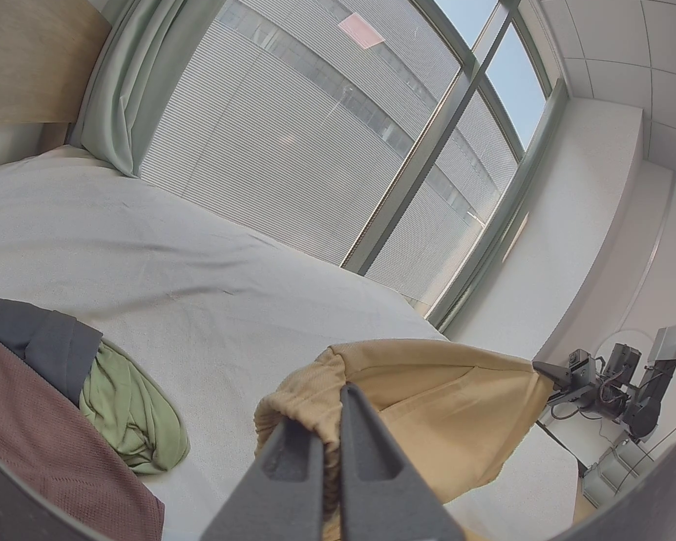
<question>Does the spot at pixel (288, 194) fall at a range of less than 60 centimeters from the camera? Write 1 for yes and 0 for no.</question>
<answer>0</answer>
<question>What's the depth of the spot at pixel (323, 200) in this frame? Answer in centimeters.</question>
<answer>137.9</answer>
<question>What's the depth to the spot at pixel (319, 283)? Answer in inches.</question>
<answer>39.1</answer>
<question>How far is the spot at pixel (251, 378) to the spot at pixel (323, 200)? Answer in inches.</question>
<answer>45.5</answer>
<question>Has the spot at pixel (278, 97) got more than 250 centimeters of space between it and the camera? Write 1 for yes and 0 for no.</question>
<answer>0</answer>
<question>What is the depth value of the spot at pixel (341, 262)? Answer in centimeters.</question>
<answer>164.1</answer>
